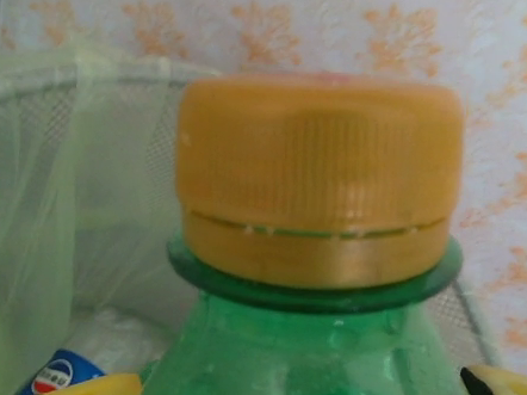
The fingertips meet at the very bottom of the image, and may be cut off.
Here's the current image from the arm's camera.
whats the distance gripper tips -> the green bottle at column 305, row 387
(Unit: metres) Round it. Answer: 0.03 metres
